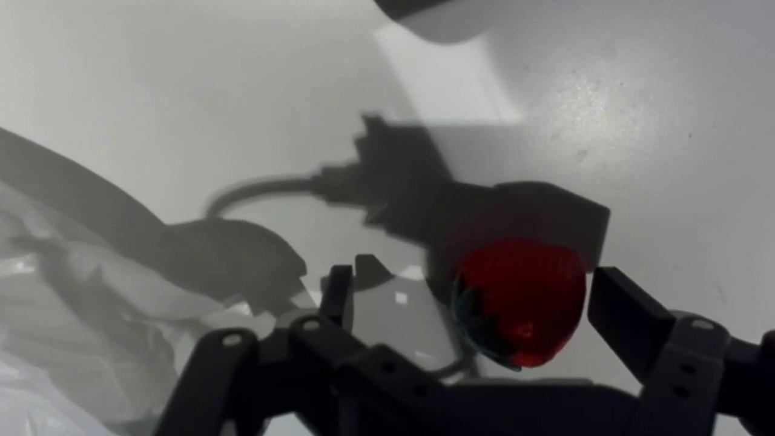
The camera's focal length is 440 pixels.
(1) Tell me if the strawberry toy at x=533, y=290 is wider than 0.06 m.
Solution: Nope.
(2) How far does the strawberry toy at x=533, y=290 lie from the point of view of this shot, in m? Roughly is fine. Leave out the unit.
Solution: 0.14
